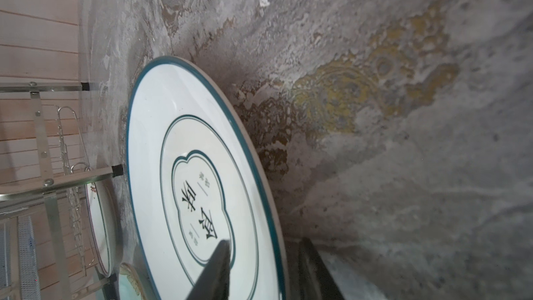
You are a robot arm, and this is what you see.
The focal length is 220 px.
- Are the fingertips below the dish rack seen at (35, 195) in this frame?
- Yes.
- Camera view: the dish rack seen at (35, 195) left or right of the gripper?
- That's left.
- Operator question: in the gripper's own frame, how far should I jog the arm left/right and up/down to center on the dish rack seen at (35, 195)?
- You'd move 11.5 in left and 4.3 in down.
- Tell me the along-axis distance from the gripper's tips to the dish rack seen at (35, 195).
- About 5.8 in along the axis.
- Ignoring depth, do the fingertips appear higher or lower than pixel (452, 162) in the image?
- In the image, the fingertips appear lower than pixel (452, 162).
